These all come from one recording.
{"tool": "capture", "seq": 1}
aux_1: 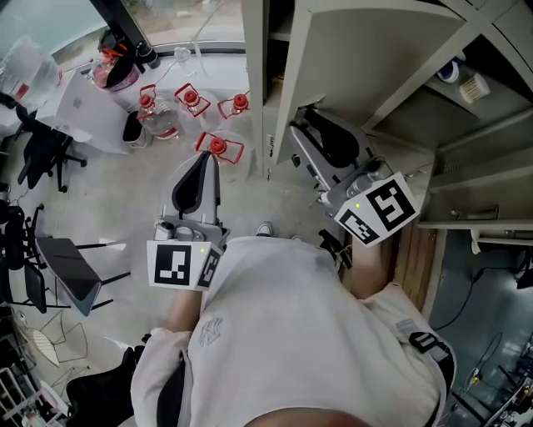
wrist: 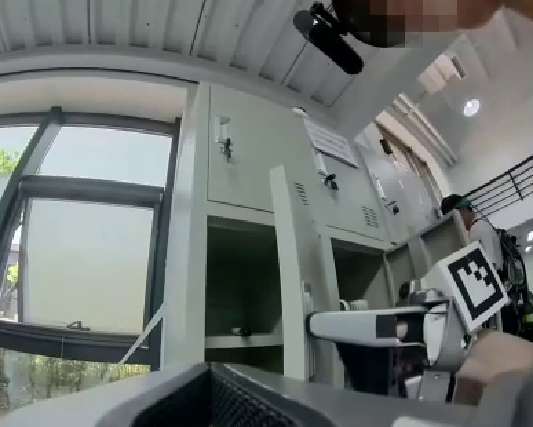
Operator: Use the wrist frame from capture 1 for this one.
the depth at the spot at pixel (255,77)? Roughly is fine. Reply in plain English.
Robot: It's about 159 centimeters away.
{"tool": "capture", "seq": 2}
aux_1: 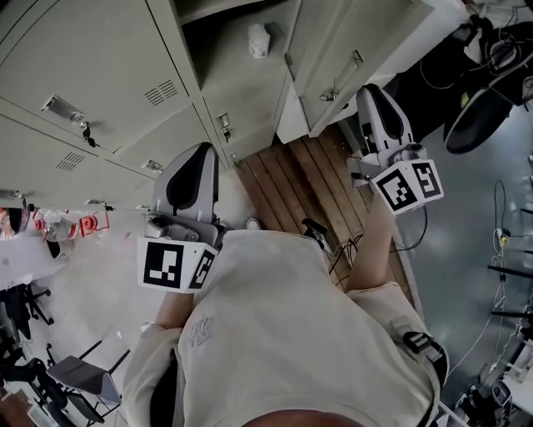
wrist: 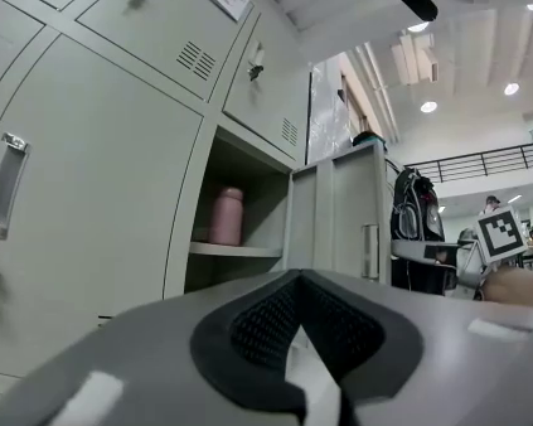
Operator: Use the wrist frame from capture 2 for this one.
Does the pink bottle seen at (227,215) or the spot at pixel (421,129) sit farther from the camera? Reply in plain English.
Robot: Farther: the spot at pixel (421,129)
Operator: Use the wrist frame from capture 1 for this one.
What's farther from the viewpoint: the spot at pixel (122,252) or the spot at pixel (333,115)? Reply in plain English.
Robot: the spot at pixel (333,115)
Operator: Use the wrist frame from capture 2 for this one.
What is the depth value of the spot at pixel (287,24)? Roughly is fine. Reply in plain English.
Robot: Approximately 109 centimeters.
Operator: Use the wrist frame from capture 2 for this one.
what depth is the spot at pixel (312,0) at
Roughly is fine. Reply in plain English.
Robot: 90 centimeters, roughly.
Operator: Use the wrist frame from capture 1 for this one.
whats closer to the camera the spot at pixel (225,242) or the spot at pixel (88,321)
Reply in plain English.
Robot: Should be the spot at pixel (225,242).
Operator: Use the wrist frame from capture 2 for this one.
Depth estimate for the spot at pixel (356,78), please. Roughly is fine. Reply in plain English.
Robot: About 344 centimeters.
